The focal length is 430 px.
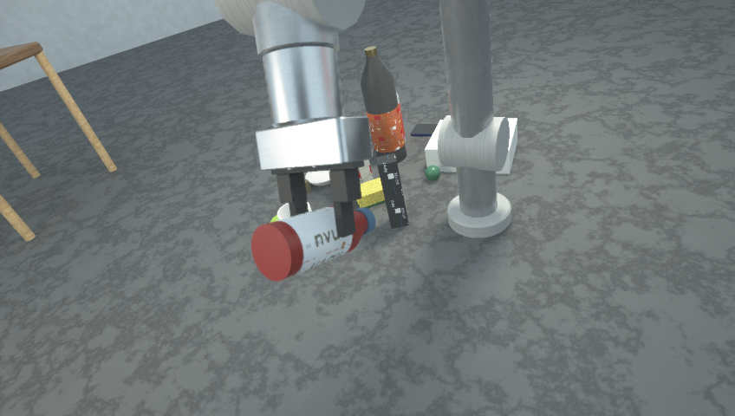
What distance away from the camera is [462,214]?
0.91m

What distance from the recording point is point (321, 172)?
1229 millimetres

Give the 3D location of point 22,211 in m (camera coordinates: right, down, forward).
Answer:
(-1.168, 0.013, 1.451)

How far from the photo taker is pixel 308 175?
3.967 feet

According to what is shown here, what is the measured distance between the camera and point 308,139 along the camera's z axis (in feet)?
1.29

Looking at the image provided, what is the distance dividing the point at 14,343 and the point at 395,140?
0.99m

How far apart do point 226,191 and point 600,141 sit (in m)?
1.03

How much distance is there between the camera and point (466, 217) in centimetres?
89.9

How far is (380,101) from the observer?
1093 mm

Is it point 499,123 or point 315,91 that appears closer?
point 315,91

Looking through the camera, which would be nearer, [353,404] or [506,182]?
[353,404]

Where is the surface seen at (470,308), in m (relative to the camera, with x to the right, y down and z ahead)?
(0.180, 0.177, 0.752)

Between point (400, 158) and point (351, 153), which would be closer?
point (351, 153)

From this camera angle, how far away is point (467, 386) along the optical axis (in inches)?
25.21

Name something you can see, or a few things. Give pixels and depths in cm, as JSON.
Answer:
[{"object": "ball", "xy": [432, 172], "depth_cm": 106.9}, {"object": "sponge", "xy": [371, 194], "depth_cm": 103.7}, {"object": "bottle", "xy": [304, 242], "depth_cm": 37.9}, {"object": "box", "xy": [393, 190], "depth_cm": 91.2}]

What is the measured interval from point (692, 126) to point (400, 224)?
0.77 meters

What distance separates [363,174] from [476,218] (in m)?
0.32

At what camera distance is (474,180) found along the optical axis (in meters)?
0.84
